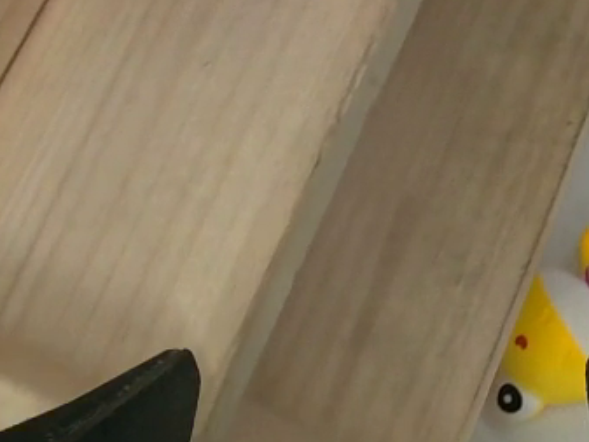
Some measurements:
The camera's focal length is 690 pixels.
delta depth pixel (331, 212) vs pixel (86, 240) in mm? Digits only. 219
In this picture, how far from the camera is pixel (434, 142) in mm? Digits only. 457
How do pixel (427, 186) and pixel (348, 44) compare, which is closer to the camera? pixel (348, 44)
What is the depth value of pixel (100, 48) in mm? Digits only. 303
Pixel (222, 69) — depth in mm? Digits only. 259
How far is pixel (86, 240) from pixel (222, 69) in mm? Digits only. 79
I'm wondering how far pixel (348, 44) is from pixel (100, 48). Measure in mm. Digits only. 122
